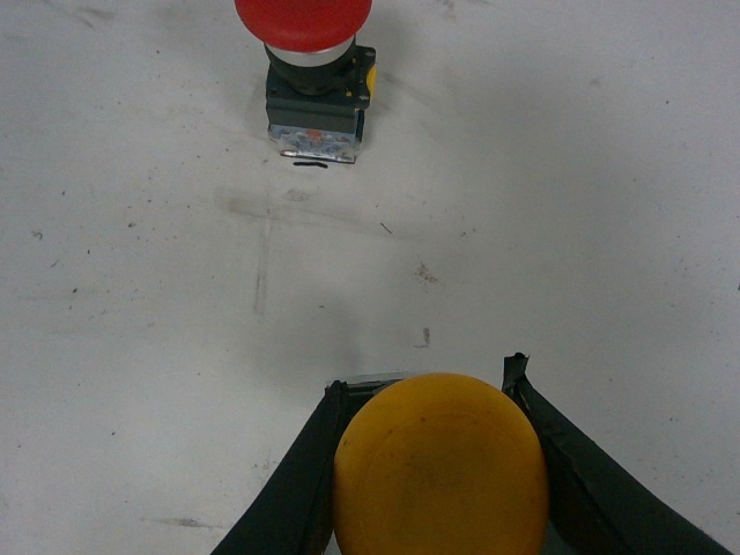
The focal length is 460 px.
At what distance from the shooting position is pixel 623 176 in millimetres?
203

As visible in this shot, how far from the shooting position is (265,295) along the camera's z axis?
0.185m

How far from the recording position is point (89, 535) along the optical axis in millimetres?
164

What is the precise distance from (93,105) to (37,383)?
11.9cm

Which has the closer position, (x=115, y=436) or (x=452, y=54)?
(x=115, y=436)

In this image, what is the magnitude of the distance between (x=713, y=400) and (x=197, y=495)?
0.673ft

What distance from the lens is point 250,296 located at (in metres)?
0.184

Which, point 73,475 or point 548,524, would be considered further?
point 73,475

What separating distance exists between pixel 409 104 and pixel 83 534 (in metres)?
0.213

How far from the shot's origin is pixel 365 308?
0.185 meters

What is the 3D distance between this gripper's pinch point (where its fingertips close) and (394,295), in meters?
0.088

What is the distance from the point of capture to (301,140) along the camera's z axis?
7.18 inches

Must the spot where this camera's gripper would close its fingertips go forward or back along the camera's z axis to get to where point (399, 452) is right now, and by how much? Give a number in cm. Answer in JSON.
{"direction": "back", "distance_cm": 2.6}

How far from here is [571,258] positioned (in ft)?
0.635

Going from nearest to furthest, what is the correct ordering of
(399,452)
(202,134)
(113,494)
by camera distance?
(399,452), (113,494), (202,134)

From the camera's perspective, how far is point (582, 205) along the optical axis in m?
0.199

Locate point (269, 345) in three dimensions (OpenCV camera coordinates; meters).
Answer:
(-0.039, 0.024, 0.180)

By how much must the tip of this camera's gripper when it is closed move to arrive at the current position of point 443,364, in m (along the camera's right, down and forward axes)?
(0.021, 0.010, 0.081)

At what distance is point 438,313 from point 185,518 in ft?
0.398

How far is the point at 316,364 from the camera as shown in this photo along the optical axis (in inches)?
7.05

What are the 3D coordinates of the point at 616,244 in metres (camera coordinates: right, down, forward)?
(0.105, -0.017, 0.196)

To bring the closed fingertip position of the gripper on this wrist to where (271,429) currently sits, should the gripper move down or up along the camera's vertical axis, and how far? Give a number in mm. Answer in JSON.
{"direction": "down", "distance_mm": 33}

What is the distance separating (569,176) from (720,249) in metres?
0.072

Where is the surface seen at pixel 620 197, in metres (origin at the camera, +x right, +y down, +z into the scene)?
(0.110, -0.038, 0.201)

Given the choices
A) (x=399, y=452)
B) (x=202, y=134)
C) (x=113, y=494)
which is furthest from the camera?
(x=202, y=134)

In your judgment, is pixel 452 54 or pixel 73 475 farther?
pixel 452 54

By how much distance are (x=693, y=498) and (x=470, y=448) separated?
0.158 metres
